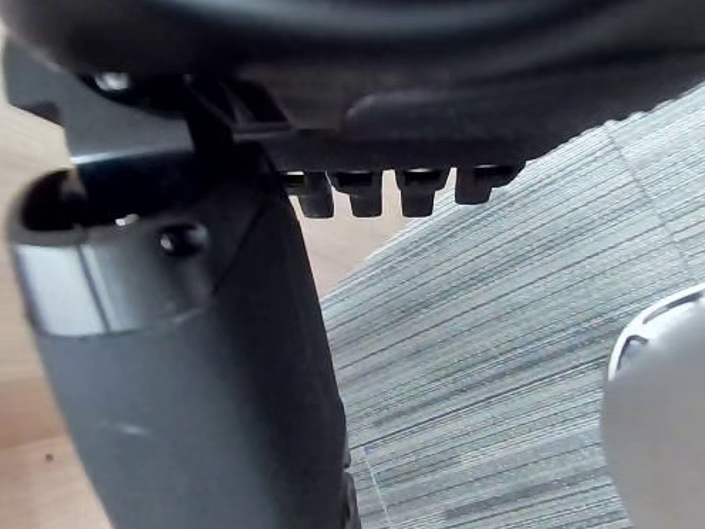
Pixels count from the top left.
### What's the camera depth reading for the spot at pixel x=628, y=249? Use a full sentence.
From where the picture was taken, the spot at pixel x=628, y=249 is about 48.8 centimetres away.

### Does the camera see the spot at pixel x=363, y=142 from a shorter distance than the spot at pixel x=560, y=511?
Yes

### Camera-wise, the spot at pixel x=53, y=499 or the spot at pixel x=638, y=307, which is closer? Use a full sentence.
When the spot at pixel x=53, y=499 and the spot at pixel x=638, y=307 are compared by distance to the camera, the closer is the spot at pixel x=638, y=307.

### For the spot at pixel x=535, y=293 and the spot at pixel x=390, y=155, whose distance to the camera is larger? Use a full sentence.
Between the spot at pixel x=390, y=155 and the spot at pixel x=535, y=293, the one that lies farther from the camera is the spot at pixel x=535, y=293.

